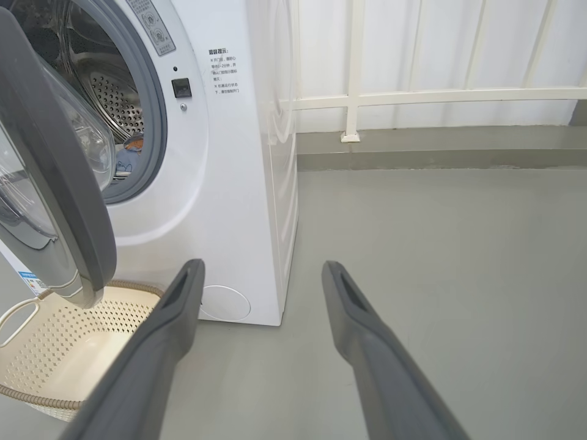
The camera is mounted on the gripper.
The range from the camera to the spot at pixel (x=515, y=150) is 111.1 centimetres.
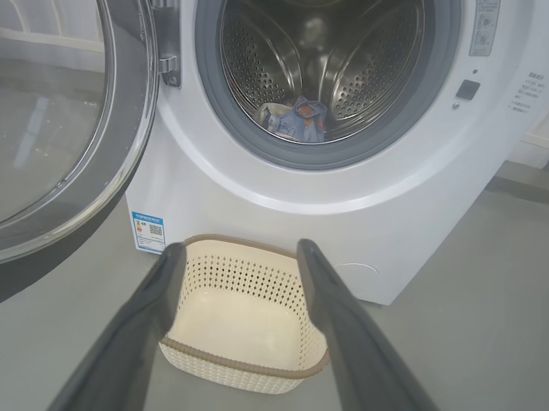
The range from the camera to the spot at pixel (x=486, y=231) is 95.8 centimetres.
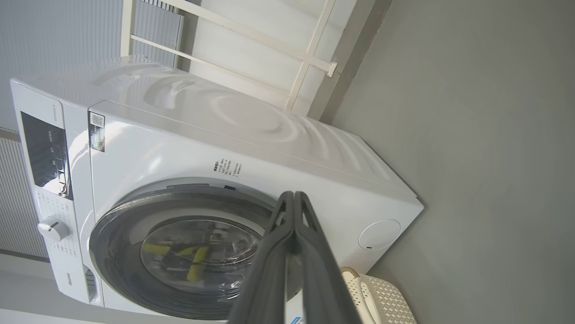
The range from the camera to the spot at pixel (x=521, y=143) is 36.2 centimetres.
